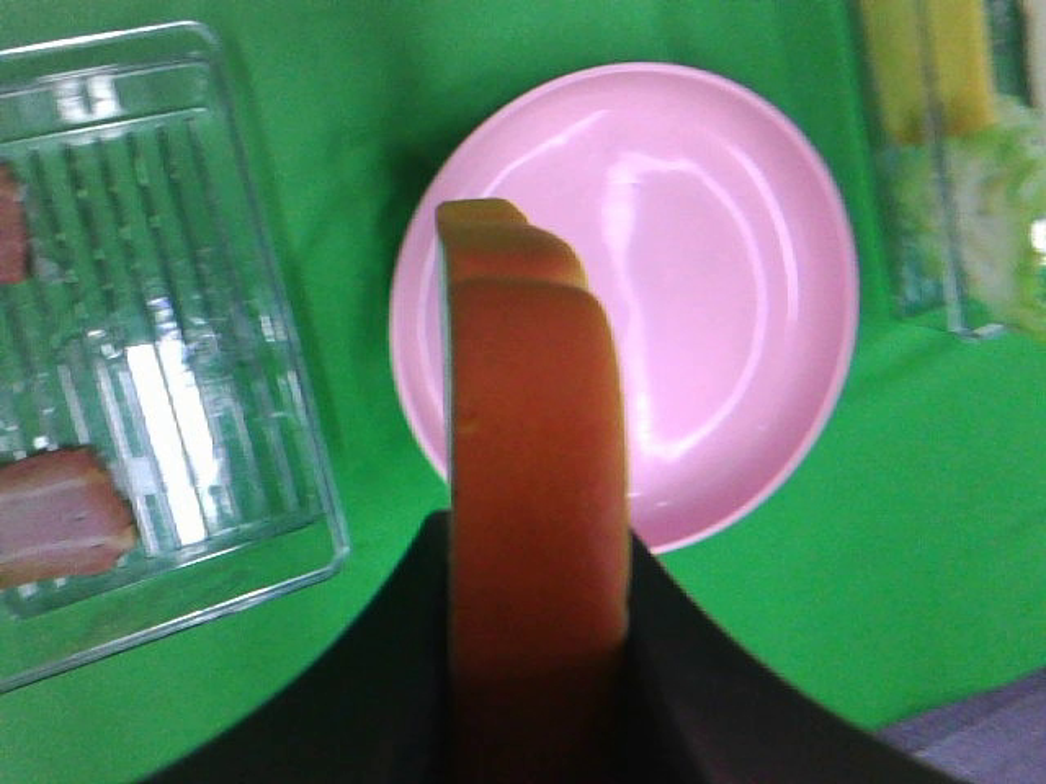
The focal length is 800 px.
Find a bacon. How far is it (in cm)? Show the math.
Pixel: (67, 523)
Endpoints: (52, 452), (71, 575)
Apparent size = √((71 − 52)² + (575 − 452)²) = 124 px
Actual size ≈ 4.8 cm
Depth = focal length × actual size ÷ apparent size = 800 × 4.8 ÷ 124 = 31.0 cm
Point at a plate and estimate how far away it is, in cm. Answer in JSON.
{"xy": [698, 211], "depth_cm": 36.6}
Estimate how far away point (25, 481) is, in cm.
30.1
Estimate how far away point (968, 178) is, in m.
0.34
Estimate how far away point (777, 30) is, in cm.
37.4
